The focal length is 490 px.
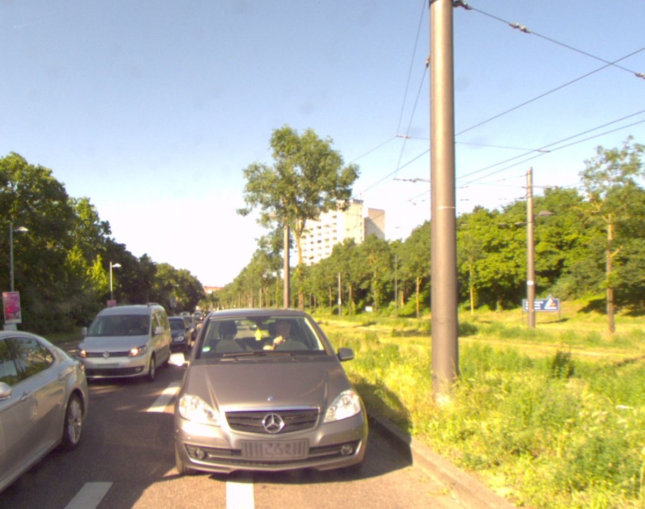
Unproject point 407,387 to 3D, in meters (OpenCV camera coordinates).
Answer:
(1.14, 1.96, 7.42)

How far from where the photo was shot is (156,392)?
9.52 metres

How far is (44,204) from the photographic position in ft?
88.3

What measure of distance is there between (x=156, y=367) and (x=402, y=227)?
1748 cm

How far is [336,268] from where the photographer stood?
231 feet

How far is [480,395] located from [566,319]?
137 feet

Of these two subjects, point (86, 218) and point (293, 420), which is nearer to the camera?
point (293, 420)

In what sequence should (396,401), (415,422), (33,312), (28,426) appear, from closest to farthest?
1. (28,426)
2. (415,422)
3. (396,401)
4. (33,312)

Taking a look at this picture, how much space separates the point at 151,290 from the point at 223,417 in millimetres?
70449

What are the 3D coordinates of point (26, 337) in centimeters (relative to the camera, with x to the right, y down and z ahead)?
(-1852, 496, 2701)

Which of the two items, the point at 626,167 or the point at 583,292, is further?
the point at 583,292

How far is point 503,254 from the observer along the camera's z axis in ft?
172

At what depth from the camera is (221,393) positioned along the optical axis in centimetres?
433

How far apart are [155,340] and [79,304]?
121 feet

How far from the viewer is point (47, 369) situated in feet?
15.7

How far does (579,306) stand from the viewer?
4767 centimetres

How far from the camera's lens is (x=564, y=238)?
175 feet

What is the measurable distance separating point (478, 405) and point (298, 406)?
9.90 feet

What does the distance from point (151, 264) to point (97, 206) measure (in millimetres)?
10733

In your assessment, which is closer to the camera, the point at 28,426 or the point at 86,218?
the point at 28,426

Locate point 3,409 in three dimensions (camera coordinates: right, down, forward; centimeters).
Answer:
(-267, 127, 350)

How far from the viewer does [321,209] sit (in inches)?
725

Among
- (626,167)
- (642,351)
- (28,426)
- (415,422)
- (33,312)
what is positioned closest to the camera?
(28,426)
